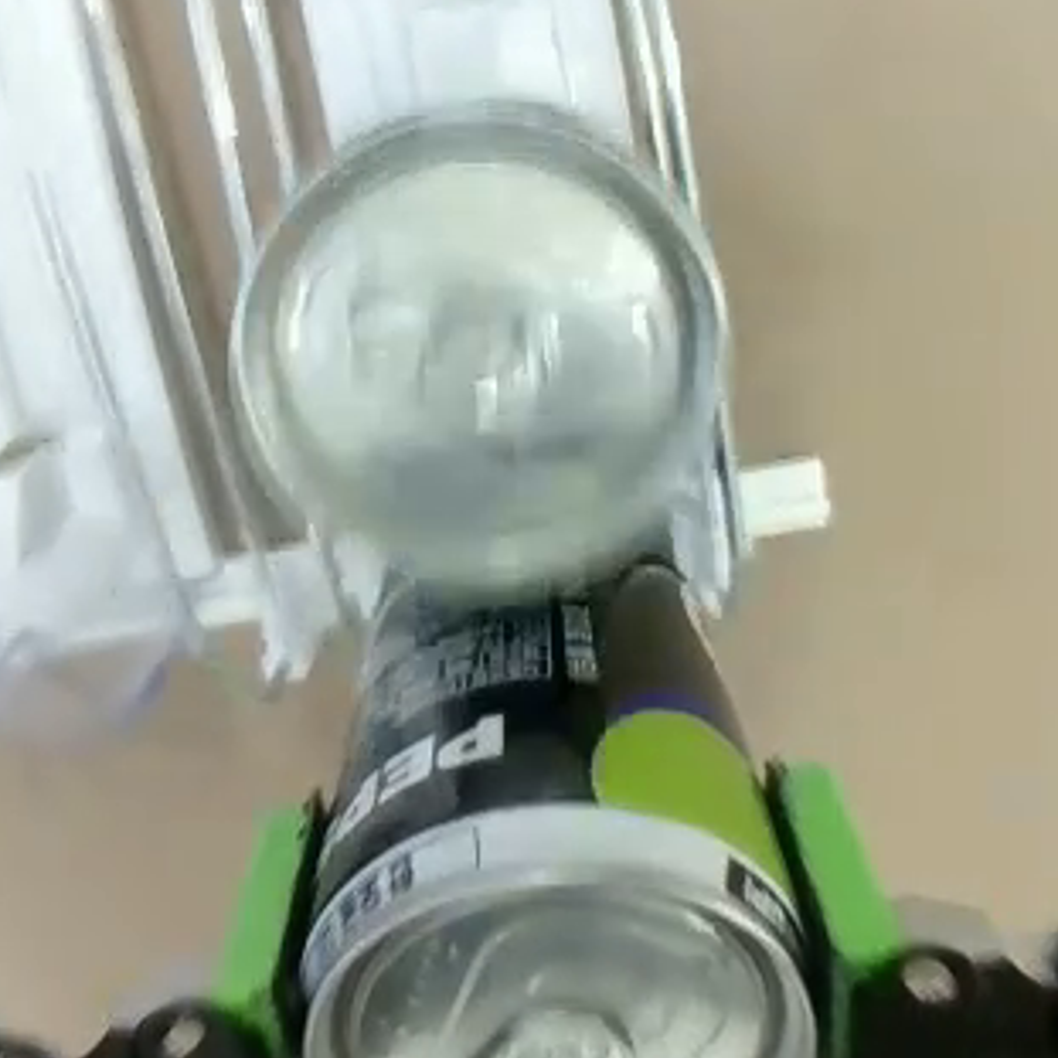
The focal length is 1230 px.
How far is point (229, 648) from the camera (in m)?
0.312
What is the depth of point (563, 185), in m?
0.129
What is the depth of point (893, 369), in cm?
28.6
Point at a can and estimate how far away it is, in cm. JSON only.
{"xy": [559, 1012], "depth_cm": 11.0}
